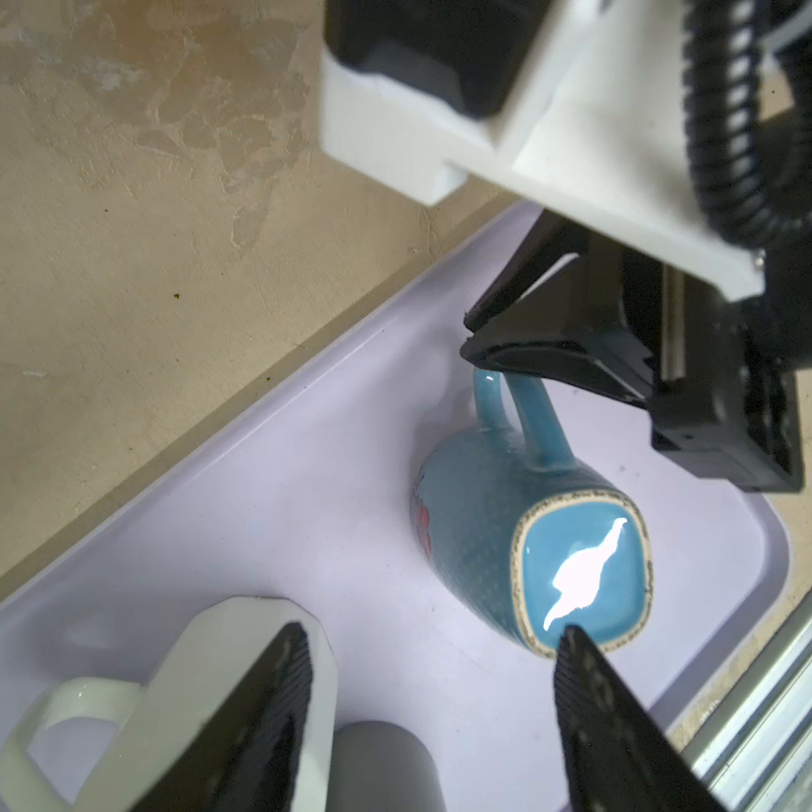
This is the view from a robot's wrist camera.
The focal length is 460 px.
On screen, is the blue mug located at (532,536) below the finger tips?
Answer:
No.
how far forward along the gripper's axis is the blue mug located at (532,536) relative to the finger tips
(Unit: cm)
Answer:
4.0 cm.
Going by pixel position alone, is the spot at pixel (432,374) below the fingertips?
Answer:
No.
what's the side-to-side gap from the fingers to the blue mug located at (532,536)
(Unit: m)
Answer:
Right: 0.027 m.
